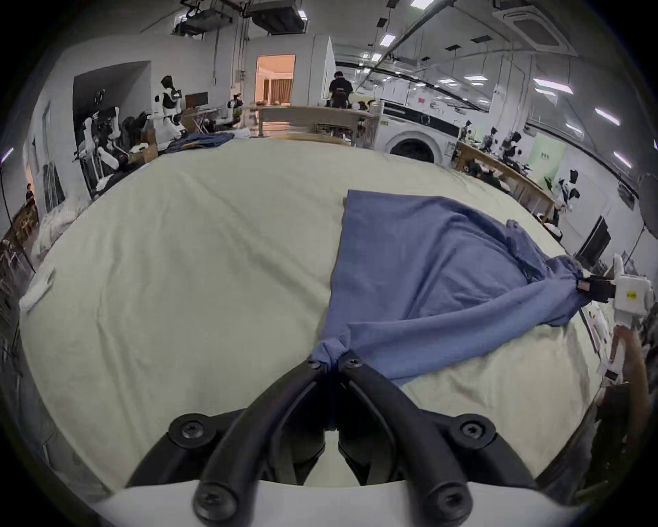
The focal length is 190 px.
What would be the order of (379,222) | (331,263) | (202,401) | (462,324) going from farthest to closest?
(379,222) > (331,263) > (462,324) > (202,401)

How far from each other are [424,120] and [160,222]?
1.45 metres

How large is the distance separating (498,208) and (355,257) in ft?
2.26

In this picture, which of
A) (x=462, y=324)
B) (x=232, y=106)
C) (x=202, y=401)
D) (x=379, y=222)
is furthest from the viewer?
(x=232, y=106)

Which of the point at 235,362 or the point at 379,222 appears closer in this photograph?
the point at 235,362

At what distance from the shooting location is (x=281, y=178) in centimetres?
39.1

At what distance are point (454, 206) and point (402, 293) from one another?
0.971ft

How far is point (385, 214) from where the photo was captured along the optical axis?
0.31 m

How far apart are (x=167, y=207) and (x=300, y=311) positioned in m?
0.33

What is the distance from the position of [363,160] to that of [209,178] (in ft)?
1.55

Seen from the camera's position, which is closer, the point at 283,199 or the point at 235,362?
the point at 235,362

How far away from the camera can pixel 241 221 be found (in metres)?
0.27

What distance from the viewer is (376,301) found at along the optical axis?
0.20 m

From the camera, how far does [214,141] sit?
605 millimetres

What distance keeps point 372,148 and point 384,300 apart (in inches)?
51.35

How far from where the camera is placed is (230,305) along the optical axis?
17.2 centimetres

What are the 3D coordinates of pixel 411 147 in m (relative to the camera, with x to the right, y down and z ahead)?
(0.575, -0.814, 1.130)

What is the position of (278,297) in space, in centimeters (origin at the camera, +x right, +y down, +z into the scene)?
(-5.1, 3.3, 18.8)

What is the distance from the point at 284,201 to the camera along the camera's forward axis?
31.8cm

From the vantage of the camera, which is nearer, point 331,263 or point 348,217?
point 331,263

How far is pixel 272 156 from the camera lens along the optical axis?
51.6cm

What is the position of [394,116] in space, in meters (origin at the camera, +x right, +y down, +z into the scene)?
(0.414, -0.944, 0.971)

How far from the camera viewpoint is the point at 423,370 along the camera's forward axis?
14.1cm
